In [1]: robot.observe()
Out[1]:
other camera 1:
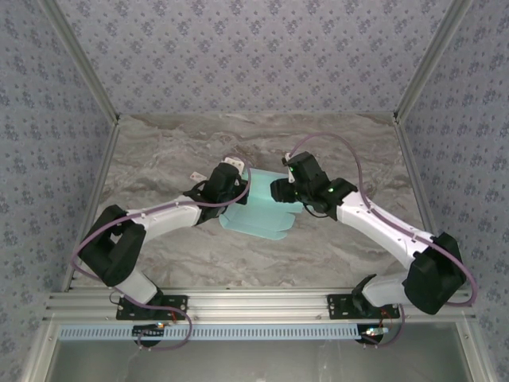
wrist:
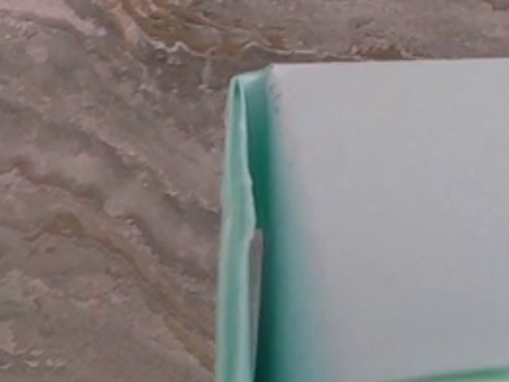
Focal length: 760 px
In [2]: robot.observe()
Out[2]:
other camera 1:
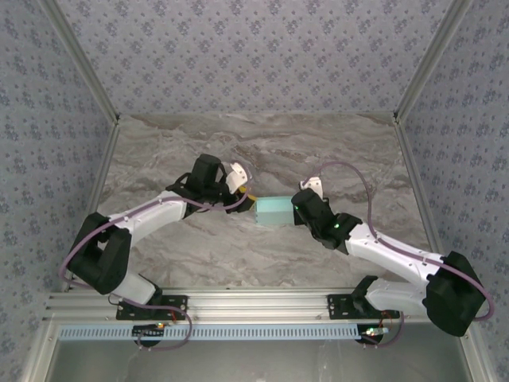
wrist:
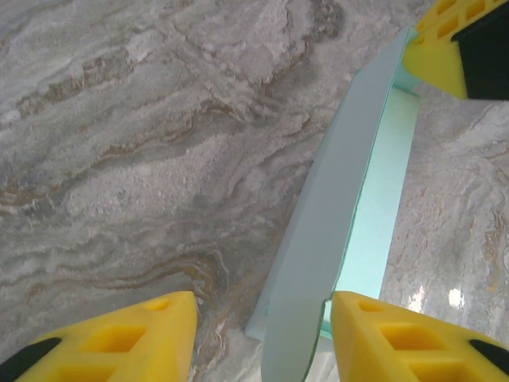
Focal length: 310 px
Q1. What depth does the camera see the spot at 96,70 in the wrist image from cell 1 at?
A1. Roughly 232 millimeters

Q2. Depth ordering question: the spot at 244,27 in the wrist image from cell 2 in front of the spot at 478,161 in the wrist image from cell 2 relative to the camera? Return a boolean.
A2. False

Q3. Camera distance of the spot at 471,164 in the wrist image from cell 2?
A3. Roughly 299 millimeters

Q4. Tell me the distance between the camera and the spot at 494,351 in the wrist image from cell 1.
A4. Roughly 50 millimeters

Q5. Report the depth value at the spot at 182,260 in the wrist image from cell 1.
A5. Roughly 211 millimeters

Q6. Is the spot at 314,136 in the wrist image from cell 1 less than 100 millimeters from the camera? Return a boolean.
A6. True

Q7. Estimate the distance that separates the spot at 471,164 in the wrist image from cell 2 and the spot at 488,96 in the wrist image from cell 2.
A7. Roughly 179 millimeters

